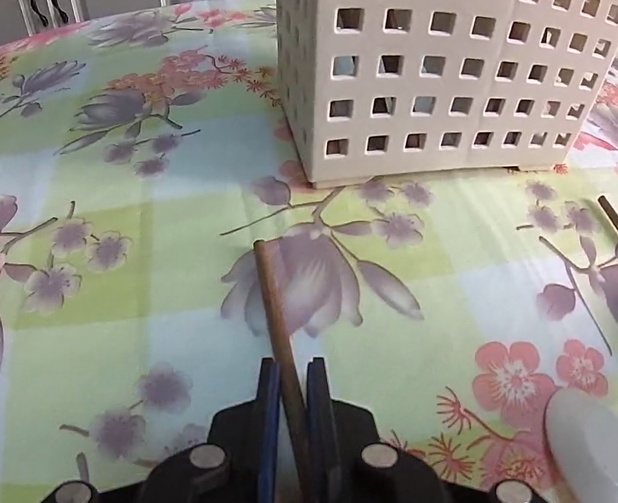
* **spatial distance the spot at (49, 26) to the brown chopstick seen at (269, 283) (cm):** 95.1
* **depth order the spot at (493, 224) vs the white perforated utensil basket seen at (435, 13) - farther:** spot at (493, 224)
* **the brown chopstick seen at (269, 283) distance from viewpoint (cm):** 15.3
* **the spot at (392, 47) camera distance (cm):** 13.6
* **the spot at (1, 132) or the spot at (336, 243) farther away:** spot at (1, 132)
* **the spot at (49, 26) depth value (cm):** 73.8
